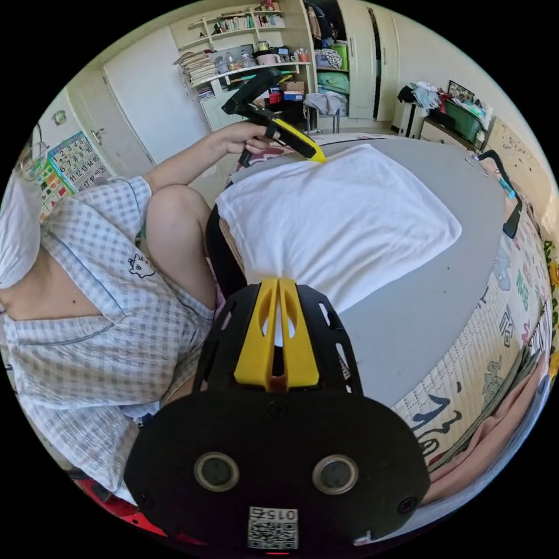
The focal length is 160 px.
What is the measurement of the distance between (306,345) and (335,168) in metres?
0.300

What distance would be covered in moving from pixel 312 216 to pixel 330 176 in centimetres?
10.1

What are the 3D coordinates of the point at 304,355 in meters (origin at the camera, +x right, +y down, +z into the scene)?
(0.011, 0.032, 0.067)

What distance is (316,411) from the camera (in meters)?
0.043

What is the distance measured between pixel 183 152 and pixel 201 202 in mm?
148

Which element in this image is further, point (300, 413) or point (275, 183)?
point (275, 183)

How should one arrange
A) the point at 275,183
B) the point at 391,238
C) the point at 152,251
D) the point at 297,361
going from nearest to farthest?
the point at 297,361 < the point at 391,238 < the point at 275,183 < the point at 152,251

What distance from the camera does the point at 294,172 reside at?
0.839 ft

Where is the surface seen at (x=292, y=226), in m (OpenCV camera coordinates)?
(0.018, -0.075, 0.210)

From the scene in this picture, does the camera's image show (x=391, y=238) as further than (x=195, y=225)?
No

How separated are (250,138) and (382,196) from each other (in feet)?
0.969

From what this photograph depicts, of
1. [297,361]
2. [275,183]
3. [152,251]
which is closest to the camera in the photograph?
[297,361]

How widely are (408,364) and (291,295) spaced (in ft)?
0.552

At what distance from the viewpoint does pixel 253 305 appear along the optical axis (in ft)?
0.308

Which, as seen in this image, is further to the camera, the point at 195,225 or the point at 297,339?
the point at 195,225

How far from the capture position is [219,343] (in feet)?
0.236

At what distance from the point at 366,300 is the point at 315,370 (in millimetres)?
145

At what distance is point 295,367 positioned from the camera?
0.063m

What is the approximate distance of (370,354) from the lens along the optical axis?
0.507 feet

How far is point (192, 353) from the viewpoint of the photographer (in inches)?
14.88

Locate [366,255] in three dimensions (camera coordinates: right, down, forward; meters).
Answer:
(0.104, -0.034, 0.179)

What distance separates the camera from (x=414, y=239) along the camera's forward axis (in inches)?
6.79

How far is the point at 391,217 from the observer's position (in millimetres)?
190
